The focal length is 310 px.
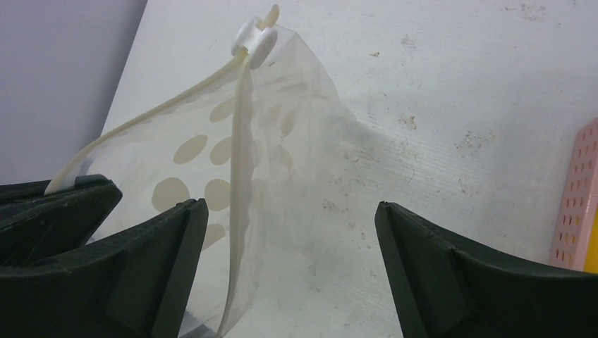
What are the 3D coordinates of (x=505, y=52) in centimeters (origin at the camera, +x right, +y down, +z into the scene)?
(21.8, -12.1, 31.6)

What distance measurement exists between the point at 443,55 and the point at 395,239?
29.5cm

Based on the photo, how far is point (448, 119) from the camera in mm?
331

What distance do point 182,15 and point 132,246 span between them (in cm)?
54.1

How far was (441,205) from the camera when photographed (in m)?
0.324

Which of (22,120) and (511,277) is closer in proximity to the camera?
(511,277)

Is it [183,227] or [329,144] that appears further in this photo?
[329,144]

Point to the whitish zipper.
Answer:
(257, 42)

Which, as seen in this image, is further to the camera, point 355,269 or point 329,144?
point 329,144

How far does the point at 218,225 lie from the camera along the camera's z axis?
0.432m

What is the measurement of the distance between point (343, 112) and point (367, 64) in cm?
6.5

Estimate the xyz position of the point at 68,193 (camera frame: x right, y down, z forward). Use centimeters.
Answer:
(-10.2, 1.1, 13.5)

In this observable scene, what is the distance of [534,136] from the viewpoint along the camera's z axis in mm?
297

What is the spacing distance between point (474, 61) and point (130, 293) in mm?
372

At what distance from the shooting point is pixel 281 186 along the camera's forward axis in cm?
38.8

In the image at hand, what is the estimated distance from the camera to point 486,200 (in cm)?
30.8

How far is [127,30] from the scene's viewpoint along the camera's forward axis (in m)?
0.574

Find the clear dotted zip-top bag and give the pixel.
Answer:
(211, 163)

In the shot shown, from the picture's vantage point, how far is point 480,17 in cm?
32.9
